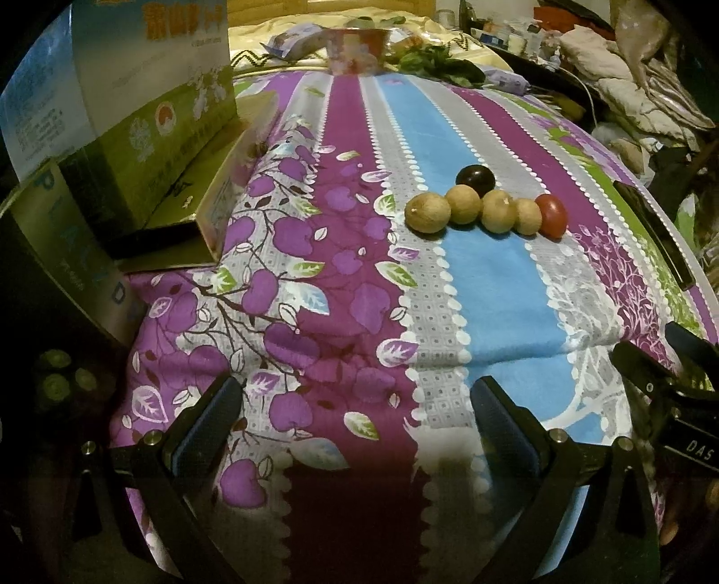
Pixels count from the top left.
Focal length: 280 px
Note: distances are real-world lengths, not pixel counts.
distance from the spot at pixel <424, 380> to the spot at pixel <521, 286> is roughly 8 centimetres
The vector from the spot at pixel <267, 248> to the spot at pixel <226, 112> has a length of 15 centimetres.
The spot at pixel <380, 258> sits 13 centimetres from the camera.
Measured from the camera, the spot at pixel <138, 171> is 9 centimetres away.
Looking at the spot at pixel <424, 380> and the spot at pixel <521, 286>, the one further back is the spot at pixel <521, 286>.
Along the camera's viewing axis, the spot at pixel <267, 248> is 12 centimetres out.
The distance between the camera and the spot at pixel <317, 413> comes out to 10 centimetres.
